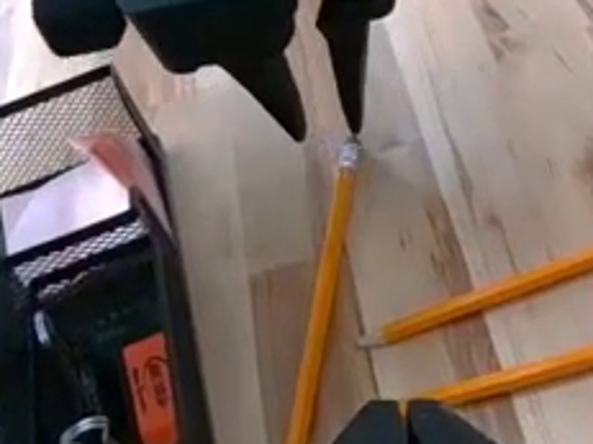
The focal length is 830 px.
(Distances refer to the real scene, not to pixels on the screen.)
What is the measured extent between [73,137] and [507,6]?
224 mm

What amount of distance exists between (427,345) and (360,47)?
0.427ft

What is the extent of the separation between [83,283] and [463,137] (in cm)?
17.6

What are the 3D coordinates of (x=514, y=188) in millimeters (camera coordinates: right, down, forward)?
(91, -13, 344)

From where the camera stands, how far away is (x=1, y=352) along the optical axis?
289 mm

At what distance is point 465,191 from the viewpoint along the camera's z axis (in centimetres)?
35.1

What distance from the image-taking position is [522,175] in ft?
1.139

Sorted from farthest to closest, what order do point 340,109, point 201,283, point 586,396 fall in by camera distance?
1. point 340,109
2. point 201,283
3. point 586,396

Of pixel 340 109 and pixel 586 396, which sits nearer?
pixel 586 396

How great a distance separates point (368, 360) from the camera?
30.9cm

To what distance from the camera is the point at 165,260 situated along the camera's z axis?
0.340 m

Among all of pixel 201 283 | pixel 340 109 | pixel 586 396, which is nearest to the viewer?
pixel 586 396

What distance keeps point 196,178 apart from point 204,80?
0.248 ft

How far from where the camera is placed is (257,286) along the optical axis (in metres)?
0.350

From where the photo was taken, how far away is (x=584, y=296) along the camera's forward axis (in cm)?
29.9

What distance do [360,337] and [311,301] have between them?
2.8 centimetres

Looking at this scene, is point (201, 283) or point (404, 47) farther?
point (404, 47)

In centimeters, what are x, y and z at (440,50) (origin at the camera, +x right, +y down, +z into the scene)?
(7.2, -8.4, 41.8)

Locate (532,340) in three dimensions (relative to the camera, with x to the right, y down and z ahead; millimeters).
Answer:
(85, 43, 293)

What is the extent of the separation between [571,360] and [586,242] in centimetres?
5.6

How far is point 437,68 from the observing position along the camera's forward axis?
40.9 centimetres

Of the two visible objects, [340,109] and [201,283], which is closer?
[201,283]

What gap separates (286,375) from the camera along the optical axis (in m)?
0.315
